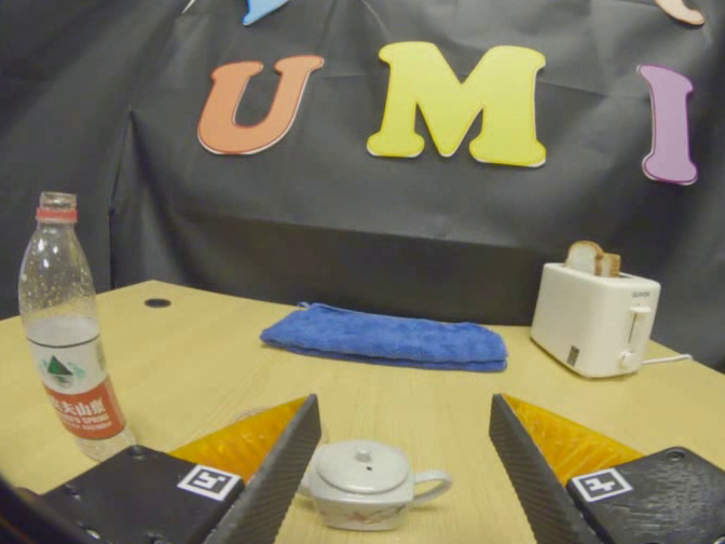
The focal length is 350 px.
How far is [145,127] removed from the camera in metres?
0.742

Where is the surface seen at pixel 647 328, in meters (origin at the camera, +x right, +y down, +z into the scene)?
(0.402, 0.104, 0.365)

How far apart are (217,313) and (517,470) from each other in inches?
23.80

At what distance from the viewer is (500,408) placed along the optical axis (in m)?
0.129

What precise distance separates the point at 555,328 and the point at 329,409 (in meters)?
0.385

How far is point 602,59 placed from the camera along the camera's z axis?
470mm

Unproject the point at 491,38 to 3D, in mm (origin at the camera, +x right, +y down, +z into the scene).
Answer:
(259, -571, 544)

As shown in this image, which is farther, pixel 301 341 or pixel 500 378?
pixel 301 341

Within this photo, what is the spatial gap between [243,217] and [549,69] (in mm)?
737

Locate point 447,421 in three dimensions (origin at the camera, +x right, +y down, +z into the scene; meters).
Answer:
(0.083, 0.181, 0.326)

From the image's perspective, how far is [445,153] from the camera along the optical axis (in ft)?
1.994

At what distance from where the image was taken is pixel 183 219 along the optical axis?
0.734 meters

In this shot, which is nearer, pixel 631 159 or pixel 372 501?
pixel 372 501

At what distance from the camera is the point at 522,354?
1.685ft

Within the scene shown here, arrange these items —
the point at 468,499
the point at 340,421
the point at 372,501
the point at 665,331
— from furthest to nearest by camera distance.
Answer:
the point at 665,331
the point at 340,421
the point at 468,499
the point at 372,501

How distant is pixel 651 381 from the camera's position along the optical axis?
0.361 meters

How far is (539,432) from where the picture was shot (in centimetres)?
10.3

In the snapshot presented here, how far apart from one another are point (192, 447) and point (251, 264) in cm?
64.6

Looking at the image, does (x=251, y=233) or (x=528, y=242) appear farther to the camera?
(x=251, y=233)

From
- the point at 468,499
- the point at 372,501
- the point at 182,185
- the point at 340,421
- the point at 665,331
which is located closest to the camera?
the point at 372,501

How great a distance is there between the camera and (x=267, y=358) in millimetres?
451

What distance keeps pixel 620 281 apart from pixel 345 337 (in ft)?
1.311

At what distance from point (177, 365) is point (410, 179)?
1.735ft
